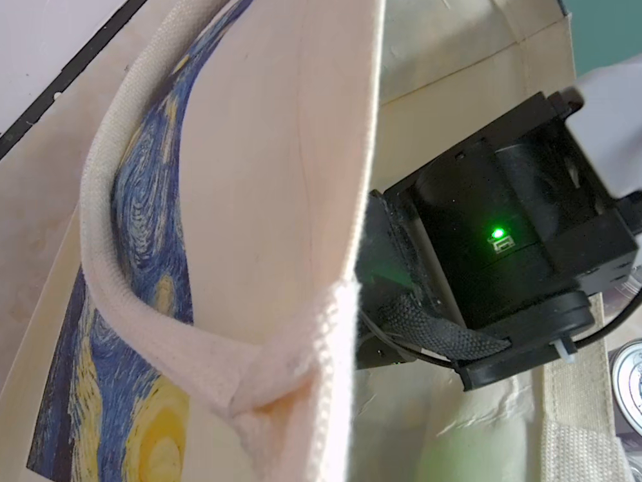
Input: The spot at 550,158 or the spot at 53,149: which one is farther away from the camera?
A: the spot at 53,149
B: the spot at 550,158
Output: A
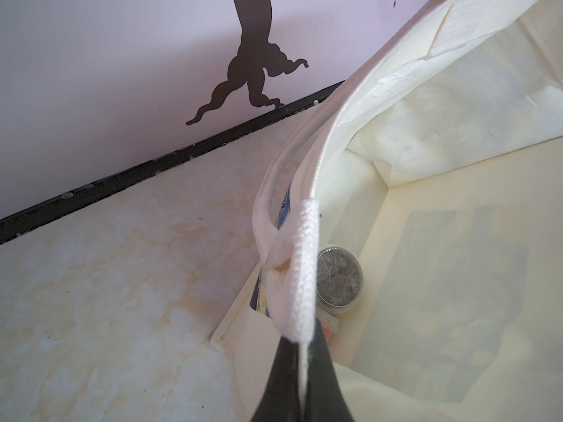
Input: The spot at 279,349 or the spot at 410,197: which one is farther away from the camera?
A: the spot at 410,197
B: the spot at 279,349
Output: A
